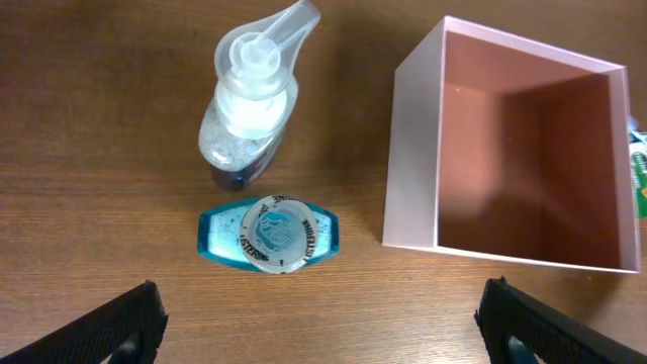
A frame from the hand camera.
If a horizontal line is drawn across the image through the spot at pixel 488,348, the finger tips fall above it.
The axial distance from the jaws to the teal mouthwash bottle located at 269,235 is 0.04 metres.
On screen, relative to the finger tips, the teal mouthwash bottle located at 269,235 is higher.
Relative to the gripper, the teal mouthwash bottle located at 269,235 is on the left.
